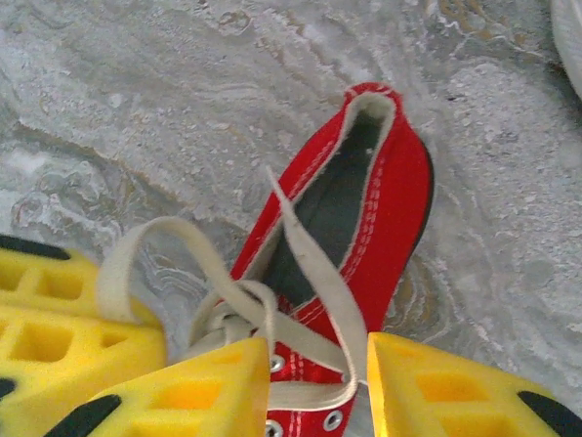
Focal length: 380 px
From the camera's angle, does the red shoe located at [358, 184] head right if it's pushed at the marble located at [152, 89]? No.
If the image were flipped left-to-right, on which side of the red shoe located at [358, 184] would the marble located at [152, 89] be, right or left? Right.
When rendering a z-buffer whose values increase with distance from the camera, which has the larger value, the marble located at [152, 89] or the red shoe located at [358, 184]? The marble.
